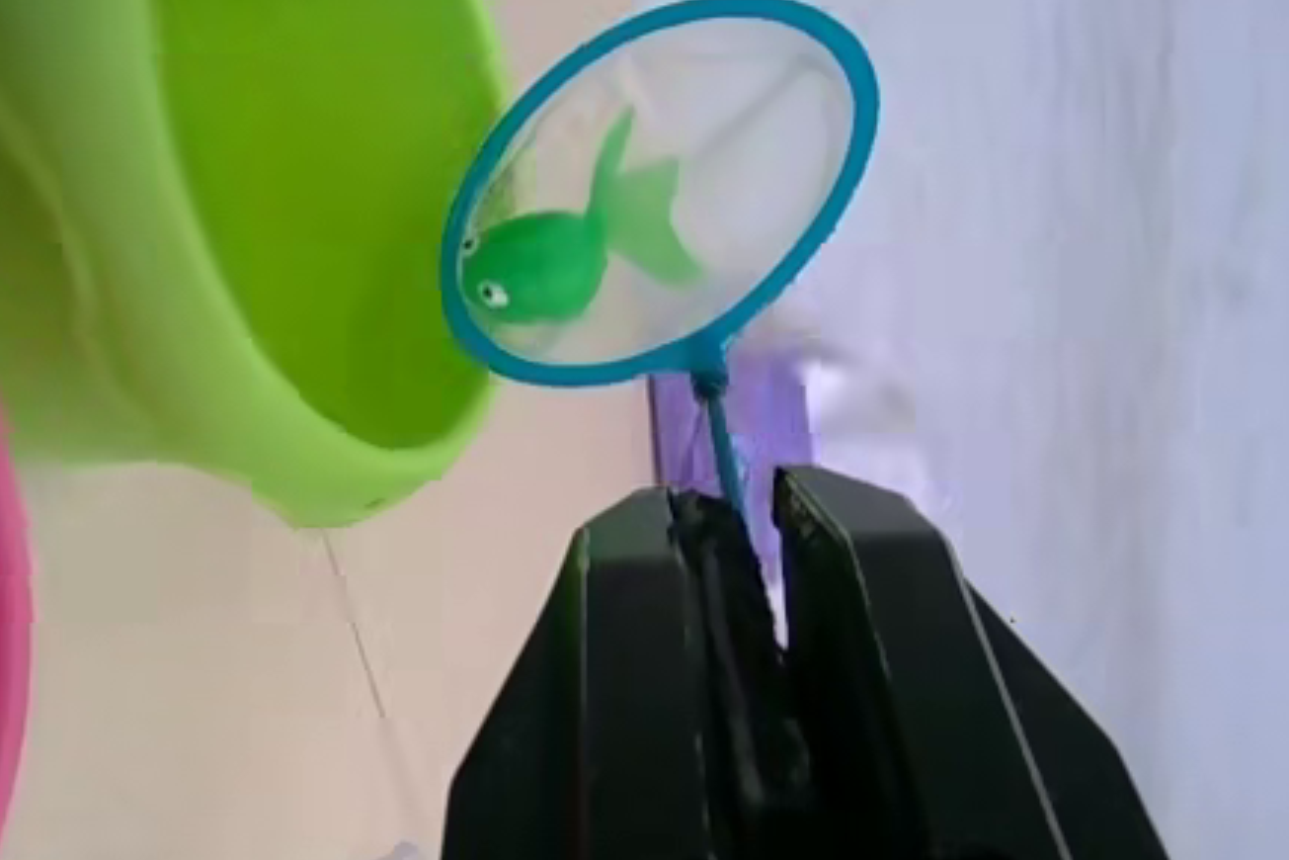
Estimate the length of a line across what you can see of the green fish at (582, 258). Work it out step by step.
Physical span ≈ 3.6 cm
Endpoints: (502, 322), (677, 183)
Span in the image = sqrt((677 - 502)^2 + (322 - 183)^2) = 223 px
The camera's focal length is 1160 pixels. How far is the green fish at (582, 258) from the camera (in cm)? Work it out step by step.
Distance = focal length * physical span / span in the image = 1160 * 3.6 / 223 = 18.7 cm
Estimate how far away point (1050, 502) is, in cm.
67.8
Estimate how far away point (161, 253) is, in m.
0.147
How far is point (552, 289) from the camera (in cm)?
17.7
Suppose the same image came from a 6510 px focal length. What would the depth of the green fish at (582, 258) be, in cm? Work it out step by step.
Distance = focal length * physical span / span in the image = 6510 * 3.6 / 223 = 105.1 cm
